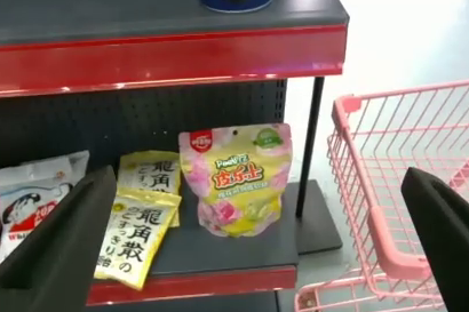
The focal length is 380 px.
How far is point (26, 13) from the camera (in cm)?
32.7
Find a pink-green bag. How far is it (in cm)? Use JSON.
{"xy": [236, 182], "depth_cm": 59.3}
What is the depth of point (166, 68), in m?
0.31
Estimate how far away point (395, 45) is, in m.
2.00
